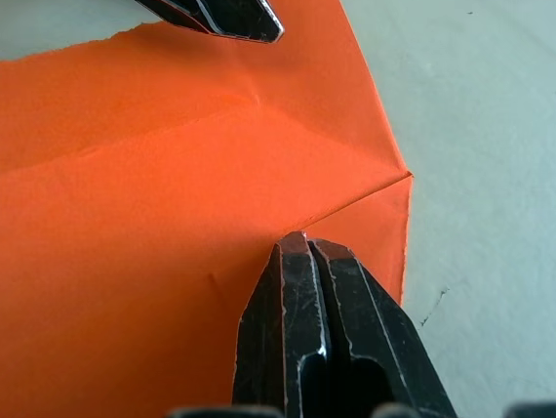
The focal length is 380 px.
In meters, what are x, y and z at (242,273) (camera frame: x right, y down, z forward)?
(-0.009, 0.017, 0.099)

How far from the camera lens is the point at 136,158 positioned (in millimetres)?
109

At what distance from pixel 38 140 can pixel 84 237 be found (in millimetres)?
34

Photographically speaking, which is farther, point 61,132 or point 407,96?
point 407,96

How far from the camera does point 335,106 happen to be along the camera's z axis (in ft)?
0.437

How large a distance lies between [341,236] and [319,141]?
3.4 cm

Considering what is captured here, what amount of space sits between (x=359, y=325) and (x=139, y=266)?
0.057m

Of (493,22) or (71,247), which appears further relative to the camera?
(493,22)

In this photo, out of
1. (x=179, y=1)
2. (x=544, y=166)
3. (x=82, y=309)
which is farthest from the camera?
(x=544, y=166)

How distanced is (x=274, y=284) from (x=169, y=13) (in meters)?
0.094

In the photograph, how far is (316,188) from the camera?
0.385 ft

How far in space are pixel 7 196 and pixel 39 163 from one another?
12 millimetres

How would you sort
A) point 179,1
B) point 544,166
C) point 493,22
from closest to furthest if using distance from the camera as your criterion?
point 179,1
point 544,166
point 493,22

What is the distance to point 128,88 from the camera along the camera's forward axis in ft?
0.393

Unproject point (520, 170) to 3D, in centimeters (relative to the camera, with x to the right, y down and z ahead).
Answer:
(9.2, -1.5, 14.2)

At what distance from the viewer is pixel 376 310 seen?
67mm

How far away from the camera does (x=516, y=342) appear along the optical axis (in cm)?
10.5

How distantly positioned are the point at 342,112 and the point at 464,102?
0.064m

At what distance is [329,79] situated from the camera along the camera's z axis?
140 millimetres

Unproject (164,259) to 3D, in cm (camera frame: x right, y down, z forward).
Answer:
(-2.8, 1.3, 9.6)

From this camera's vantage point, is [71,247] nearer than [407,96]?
Yes

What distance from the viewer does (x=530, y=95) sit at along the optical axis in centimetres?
16.6

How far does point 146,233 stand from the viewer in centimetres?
9.8
